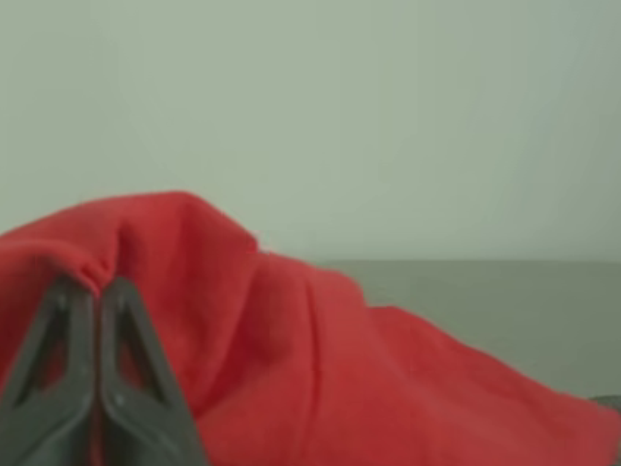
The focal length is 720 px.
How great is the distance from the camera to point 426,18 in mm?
776

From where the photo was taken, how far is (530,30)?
897mm

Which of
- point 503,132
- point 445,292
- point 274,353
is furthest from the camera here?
point 503,132

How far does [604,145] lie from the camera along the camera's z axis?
115.5cm

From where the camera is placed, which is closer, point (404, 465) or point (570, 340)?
point (404, 465)

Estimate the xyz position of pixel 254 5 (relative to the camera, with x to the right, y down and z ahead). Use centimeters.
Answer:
(-4.7, -19.4, 62.6)

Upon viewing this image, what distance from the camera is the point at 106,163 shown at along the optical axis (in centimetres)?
60.1

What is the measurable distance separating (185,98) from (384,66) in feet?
0.764

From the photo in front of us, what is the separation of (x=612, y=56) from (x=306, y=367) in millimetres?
1017

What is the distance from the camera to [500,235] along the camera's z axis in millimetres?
1106

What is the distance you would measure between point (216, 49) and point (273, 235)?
0.241 meters

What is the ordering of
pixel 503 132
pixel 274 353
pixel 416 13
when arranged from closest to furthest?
pixel 274 353 < pixel 416 13 < pixel 503 132

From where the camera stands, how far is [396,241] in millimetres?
947

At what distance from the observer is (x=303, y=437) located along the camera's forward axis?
11.0cm

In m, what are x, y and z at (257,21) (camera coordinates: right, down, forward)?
(-0.046, -0.183, 0.636)

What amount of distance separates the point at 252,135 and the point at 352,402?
60.1 centimetres

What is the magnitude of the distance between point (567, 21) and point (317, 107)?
35.8 centimetres

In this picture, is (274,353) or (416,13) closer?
(274,353)

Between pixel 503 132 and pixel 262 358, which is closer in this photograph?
pixel 262 358

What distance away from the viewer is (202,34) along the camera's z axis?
60.3 cm

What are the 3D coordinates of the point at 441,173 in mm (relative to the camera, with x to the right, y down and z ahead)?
(149, -69, 930)

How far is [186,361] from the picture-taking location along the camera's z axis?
0.113 metres

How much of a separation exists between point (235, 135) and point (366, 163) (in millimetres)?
195
